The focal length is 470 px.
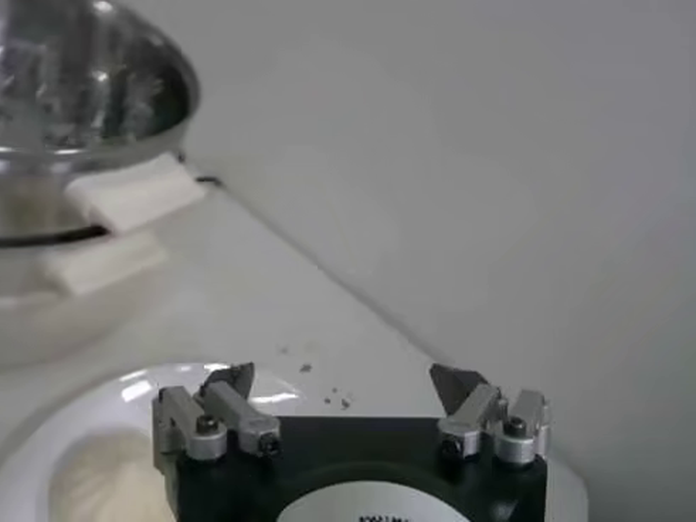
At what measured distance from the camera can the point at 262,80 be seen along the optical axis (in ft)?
1.926

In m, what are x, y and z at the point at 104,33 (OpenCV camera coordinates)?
(-0.235, -0.219, 0.439)

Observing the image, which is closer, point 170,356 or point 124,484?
point 124,484

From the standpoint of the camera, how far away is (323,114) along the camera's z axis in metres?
0.561

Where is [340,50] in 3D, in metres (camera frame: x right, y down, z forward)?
(-0.009, -0.232, 0.520)

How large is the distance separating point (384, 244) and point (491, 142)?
0.177 metres

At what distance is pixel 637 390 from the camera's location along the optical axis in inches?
19.52

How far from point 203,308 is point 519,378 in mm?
370

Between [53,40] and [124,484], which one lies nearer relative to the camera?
[124,484]

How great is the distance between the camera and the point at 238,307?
1.656ft

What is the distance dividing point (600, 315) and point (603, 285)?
34mm

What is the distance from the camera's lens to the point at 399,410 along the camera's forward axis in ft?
1.636

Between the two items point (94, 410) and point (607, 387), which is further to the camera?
point (607, 387)

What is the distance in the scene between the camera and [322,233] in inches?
24.81

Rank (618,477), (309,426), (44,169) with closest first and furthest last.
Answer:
(309,426), (44,169), (618,477)

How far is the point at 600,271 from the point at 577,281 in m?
0.023

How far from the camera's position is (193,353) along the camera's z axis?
0.439m

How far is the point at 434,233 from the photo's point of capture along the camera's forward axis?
1.791 ft

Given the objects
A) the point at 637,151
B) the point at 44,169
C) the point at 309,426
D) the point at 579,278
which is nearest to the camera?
the point at 309,426

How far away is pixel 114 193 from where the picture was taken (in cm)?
29.6

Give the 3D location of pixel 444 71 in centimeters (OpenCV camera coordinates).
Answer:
(9.5, -18.7, 47.2)

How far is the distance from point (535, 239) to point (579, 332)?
11.1 centimetres

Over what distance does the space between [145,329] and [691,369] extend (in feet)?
1.712
